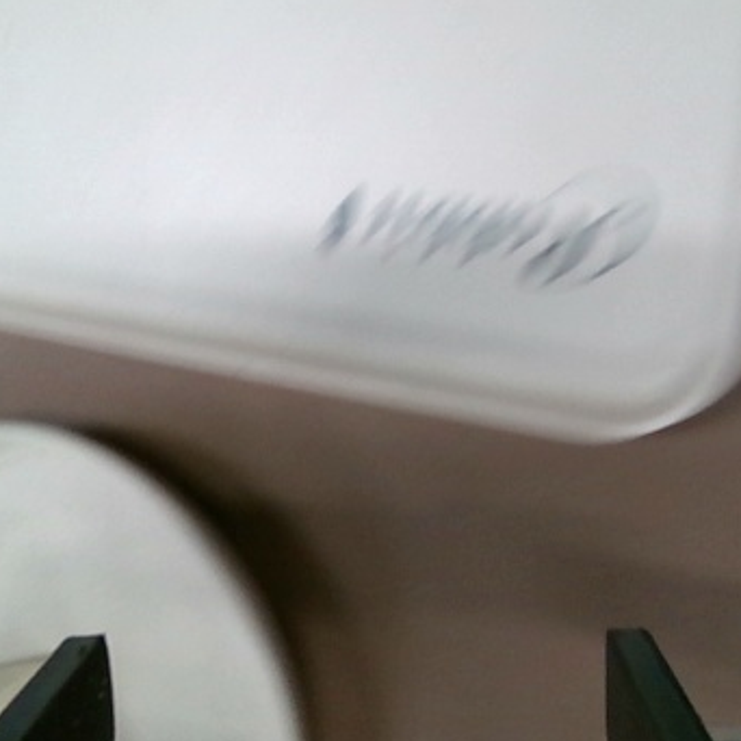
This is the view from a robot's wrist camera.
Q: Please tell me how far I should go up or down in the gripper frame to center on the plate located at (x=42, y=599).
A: 5cm down
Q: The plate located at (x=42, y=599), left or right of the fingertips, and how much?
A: 12cm to the left
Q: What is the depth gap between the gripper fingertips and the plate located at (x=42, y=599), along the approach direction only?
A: 13cm
